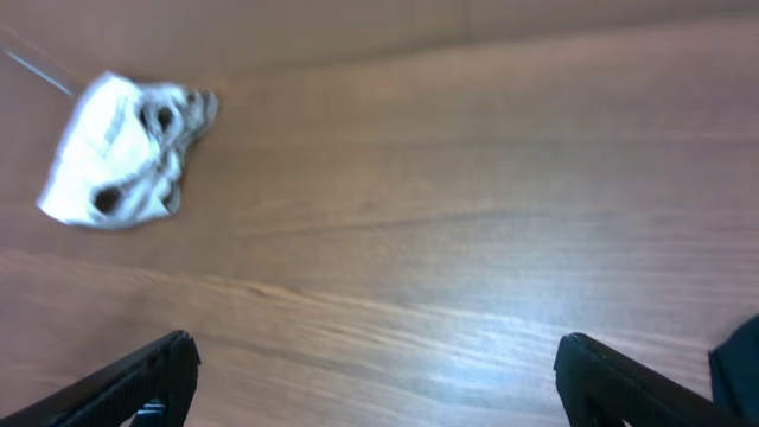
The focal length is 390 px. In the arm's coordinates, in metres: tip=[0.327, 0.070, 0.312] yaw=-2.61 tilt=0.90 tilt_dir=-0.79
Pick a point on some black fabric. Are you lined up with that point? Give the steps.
Black fabric: at (733, 357)
Going straight down, the gripper lands at: (476, 380)
Offset right in the picture ≈ 0.210 m
Offset up in the picture ≈ 0.017 m
Picture right, in the arm's axes = (cos(yaw), sin(yaw)) = (cos(-2.61), sin(-2.61)) = (-0.862, -0.507)
Picture up, in the arm's axes = (-sin(yaw), cos(yaw)) = (0.507, -0.862)
Move = offset right · picture right + offset up · picture up = 0.210 · (-0.862, -0.507) + 0.017 · (0.507, -0.862) = (-0.172, -0.121) m
Goal = tip + move = (0.327, 0.070) + (-0.172, -0.121) = (0.155, -0.051) m
Length of the move = √((-0.172)² + (-0.121)²) = 0.210 m
Lined up (within 0.02 m)? 0.210 ≥ 0.02, so no
